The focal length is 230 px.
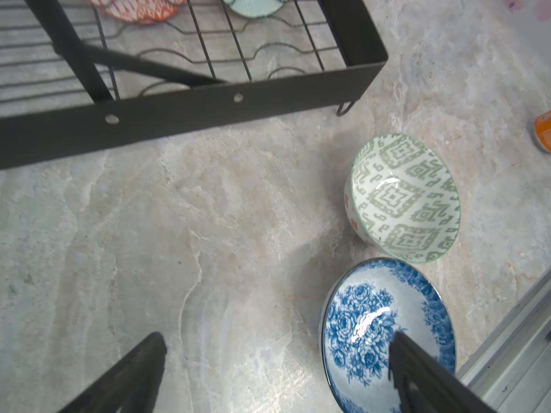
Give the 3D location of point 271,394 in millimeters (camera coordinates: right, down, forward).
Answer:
(-3, 153, 197)

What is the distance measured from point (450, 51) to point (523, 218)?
26.4 cm

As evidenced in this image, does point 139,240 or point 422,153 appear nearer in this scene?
point 139,240

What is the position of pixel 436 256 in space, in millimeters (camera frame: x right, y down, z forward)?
(144, 42, 204)

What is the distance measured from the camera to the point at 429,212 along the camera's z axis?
245 millimetres

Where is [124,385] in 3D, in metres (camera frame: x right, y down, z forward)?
(-0.045, 0.050, 0.068)

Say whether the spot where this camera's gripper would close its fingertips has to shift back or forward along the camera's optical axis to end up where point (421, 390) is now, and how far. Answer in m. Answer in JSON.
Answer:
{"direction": "back", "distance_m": 0.021}

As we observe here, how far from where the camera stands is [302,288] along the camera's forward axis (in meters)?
0.227

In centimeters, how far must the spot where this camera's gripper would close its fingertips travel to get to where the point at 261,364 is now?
13.5

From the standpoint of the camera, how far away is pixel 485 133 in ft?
1.134

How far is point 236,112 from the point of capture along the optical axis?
0.212 metres

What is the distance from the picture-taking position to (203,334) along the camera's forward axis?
198 mm

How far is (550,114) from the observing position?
1.141ft

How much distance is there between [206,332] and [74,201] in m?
0.157

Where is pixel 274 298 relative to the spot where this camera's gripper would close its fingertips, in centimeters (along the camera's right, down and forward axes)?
(-0.1, 2.9, 12.6)

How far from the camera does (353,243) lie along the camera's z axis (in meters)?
0.252

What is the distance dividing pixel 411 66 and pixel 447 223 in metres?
0.246

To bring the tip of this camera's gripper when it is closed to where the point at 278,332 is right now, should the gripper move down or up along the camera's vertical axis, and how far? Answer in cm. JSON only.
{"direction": "down", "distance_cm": 5.6}

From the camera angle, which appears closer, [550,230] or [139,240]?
[139,240]

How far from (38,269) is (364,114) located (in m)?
0.364

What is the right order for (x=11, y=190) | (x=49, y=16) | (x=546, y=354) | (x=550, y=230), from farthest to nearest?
(x=550, y=230) → (x=546, y=354) → (x=11, y=190) → (x=49, y=16)

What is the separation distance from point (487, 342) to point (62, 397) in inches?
16.09

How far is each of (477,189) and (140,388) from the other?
407 mm

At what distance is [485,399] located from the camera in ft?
0.786

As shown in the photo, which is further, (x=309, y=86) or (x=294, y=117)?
(x=294, y=117)

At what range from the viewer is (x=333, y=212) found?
25.6cm

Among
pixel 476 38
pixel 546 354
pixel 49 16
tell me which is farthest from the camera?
pixel 476 38
